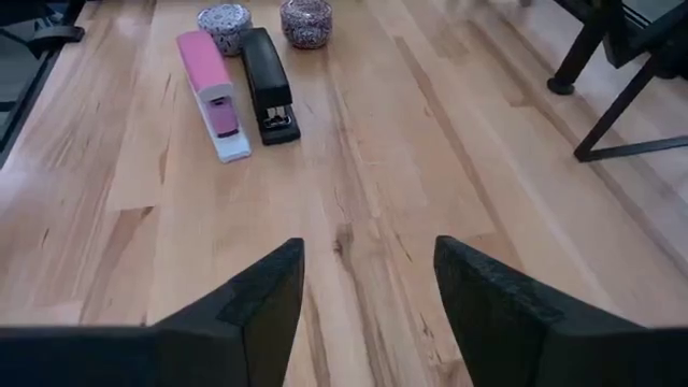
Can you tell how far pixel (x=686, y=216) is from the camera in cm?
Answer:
28.9 centimeters.
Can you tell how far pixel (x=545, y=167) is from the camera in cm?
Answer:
31.9 centimeters.
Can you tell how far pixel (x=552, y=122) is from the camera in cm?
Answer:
35.8 centimeters.
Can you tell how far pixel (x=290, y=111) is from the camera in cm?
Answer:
34.5 centimeters.
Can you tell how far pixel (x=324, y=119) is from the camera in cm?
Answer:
35.1 centimeters.
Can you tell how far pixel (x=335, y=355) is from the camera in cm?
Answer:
21.9 centimeters.
